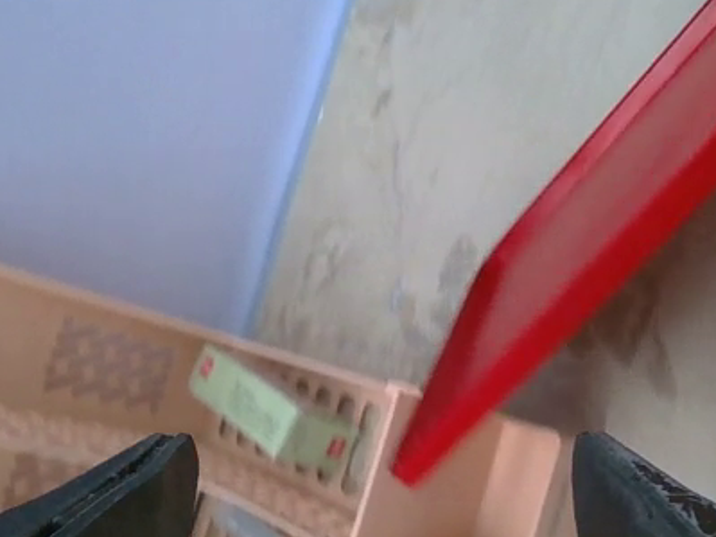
Looking through the camera, pixel (x=329, y=424) is about 46.2 centimetres away.
Ranking pixel (x=69, y=457) and pixel (x=110, y=132) by depth, the farther comes out as pixel (x=110, y=132).
Pixel (x=36, y=167) has a depth from the camera of 51.5 centimetres.
